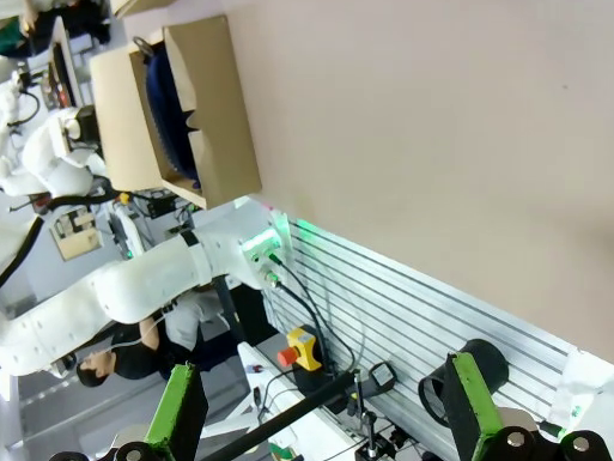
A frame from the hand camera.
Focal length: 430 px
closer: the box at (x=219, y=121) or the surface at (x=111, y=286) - The box at (x=219, y=121)
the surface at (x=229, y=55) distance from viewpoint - 52.2 cm
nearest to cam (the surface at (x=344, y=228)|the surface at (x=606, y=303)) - The surface at (x=606, y=303)
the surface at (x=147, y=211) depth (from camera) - 227.5 cm
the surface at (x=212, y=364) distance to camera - 315.8 cm
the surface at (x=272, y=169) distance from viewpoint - 55.8 cm
